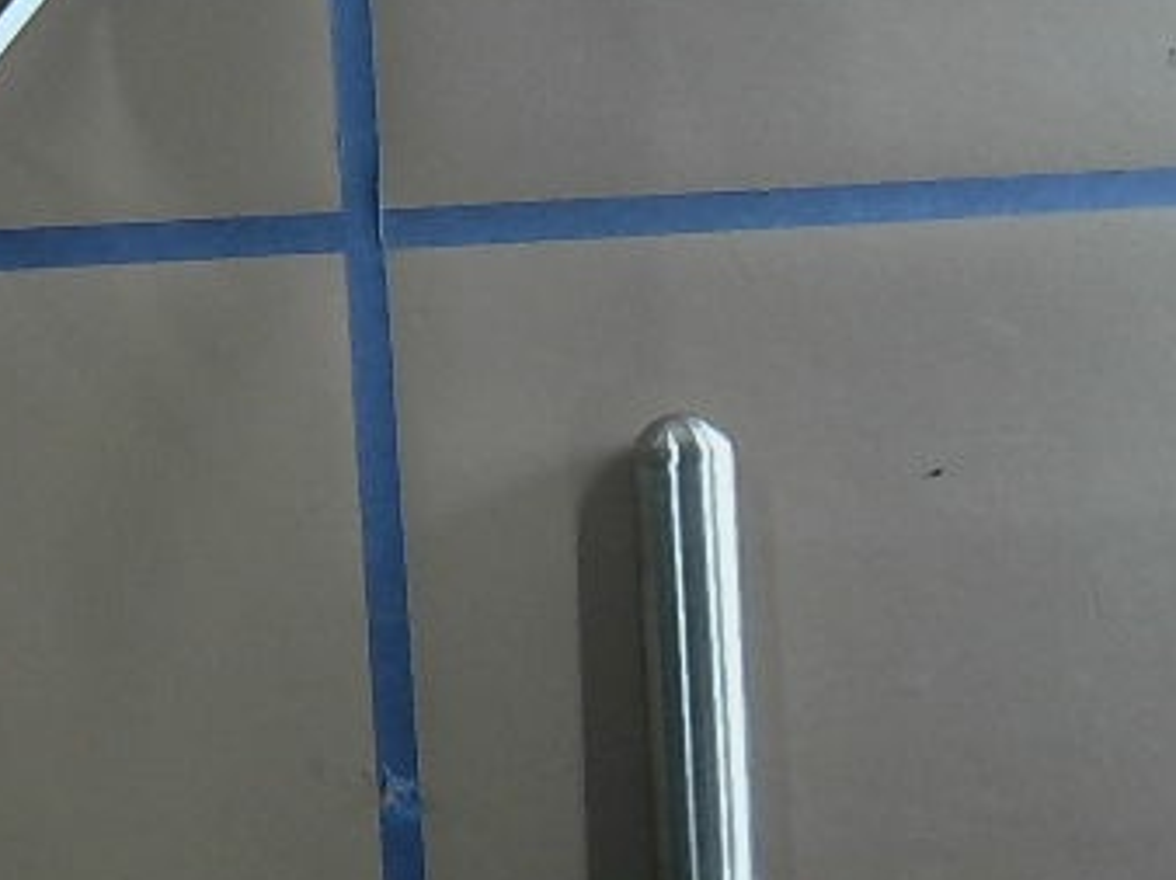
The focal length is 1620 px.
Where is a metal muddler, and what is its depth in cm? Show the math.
Pixel: (690, 502)
Edge pixels: (656, 826), (750, 823)
Apparent size = √((750 - 656)² + (826 - 823)²) = 94 px
Real size ≈ 2.1 cm
Distance = focal length · real size / apparent size = 1620 · 2.1 / 94 = 36.2 cm
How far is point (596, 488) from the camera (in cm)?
38.7
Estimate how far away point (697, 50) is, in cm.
39.4
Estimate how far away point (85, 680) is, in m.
0.376
